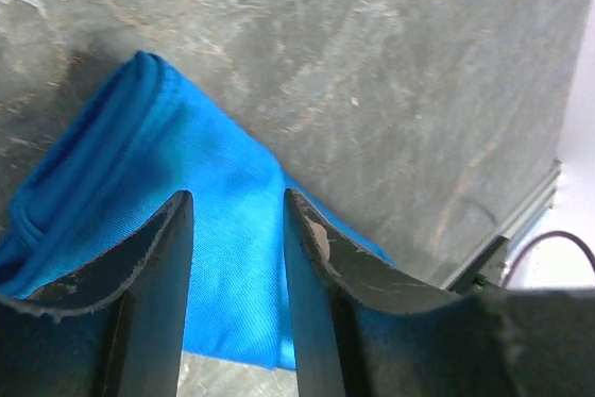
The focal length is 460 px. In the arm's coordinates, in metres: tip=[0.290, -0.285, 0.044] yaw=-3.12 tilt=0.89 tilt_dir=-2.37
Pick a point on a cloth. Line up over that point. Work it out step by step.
Cloth: pixel (151, 144)
Spot straight below the gripper: (190, 178)
Offset right in the picture ≈ -0.015 m
Offset up in the picture ≈ 0.016 m
Picture right, in the arm's axes = (cos(yaw), sin(yaw)) = (cos(-3.12), sin(-3.12)) = (-1.000, -0.022)
Picture up, in the arm's axes = (-sin(yaw), cos(yaw)) = (0.022, -1.000)
Move = offset right × picture right + offset up × picture up = -0.015 × (-1.000, -0.022) + 0.016 × (0.022, -1.000) = (0.015, -0.016) m
New position = tip + move = (0.290, -0.285) + (0.015, -0.016) = (0.305, -0.301) m
Length of the move = √(0.015² + (-0.016)²) = 0.022 m
Lined up to begin with (within 0.02 m)? 0.022 ≥ 0.02, so no
